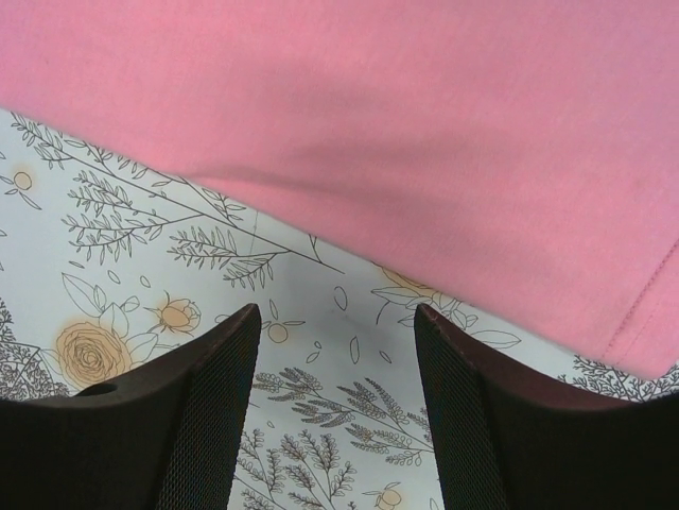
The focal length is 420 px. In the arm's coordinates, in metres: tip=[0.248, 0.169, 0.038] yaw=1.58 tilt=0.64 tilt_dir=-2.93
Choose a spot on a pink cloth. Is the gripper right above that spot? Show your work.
Pink cloth: at (484, 148)
Where the gripper would land: (346, 290)
Error right in the image ~ 0.051 m
Error up in the image ~ 0.058 m
Image right, in the arm's axes = (cos(yaw), sin(yaw)) = (cos(1.58), sin(1.58)) = (-0.009, 1.000)
Image up, in the arm's axes = (-sin(yaw), cos(yaw)) = (-1.000, -0.009)
Move = error right * image right + error up * image up = 0.051 * (-0.009, 1.000) + 0.058 * (-1.000, -0.009) = (-0.058, 0.050) m
Target = tip + move = (0.248, 0.169) + (-0.058, 0.050) = (0.190, 0.219) m
Distance to move = sqrt((-0.058)**2 + 0.050**2) = 0.077 m
Lined up (within 0.02 m)? 0.077 >= 0.02, so no
